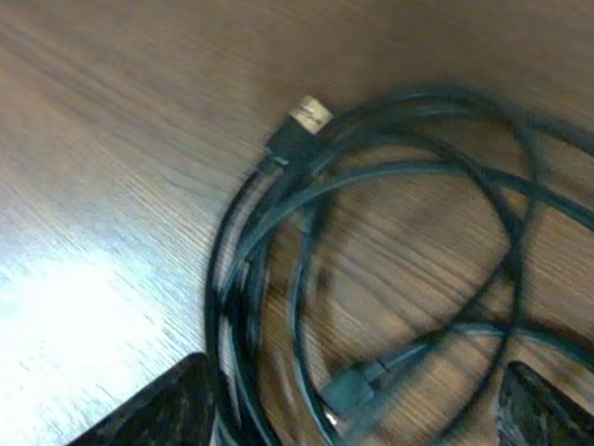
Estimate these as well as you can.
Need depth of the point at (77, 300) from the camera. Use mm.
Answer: 288 mm, roughly.
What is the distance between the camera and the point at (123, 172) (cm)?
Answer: Somewhere near 28.2 cm.
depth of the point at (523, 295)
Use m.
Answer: Approximately 0.182 m.
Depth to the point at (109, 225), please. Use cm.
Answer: It's roughly 28.3 cm from the lens.
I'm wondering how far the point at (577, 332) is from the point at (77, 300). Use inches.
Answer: roughly 9.7 in
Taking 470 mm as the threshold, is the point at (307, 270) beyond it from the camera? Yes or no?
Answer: no
